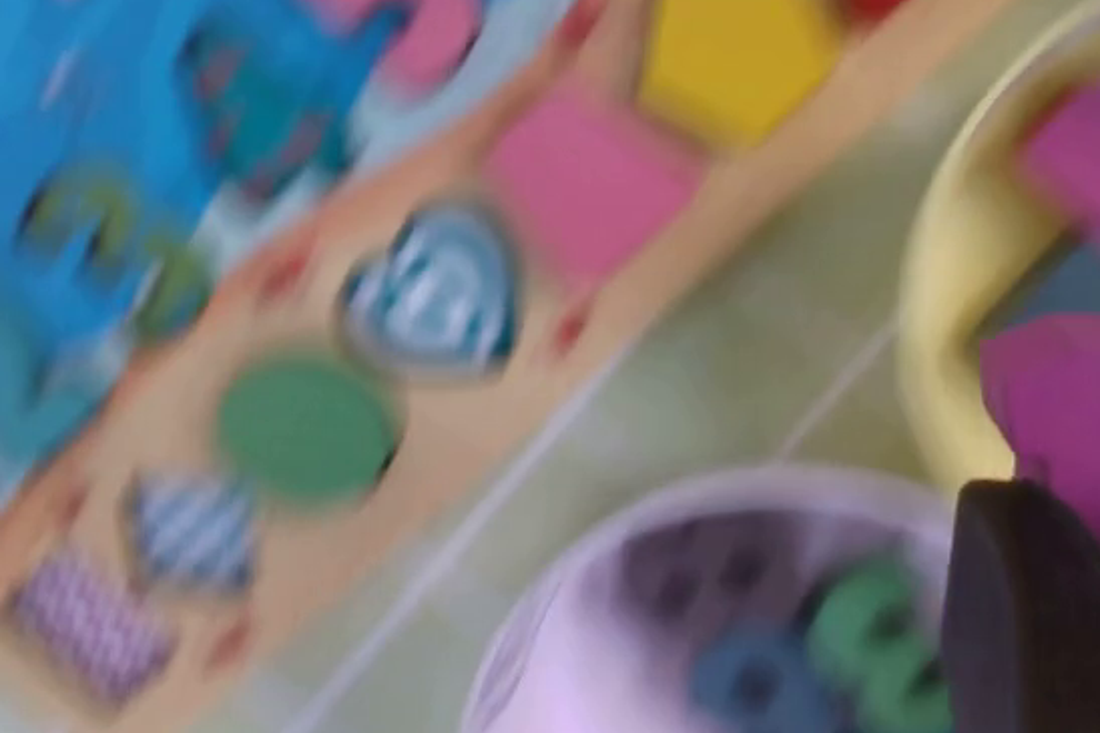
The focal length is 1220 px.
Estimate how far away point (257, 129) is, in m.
0.239
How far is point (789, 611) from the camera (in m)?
0.241
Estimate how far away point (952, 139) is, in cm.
23.1
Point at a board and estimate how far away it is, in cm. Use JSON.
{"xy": [444, 422], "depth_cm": 25.0}
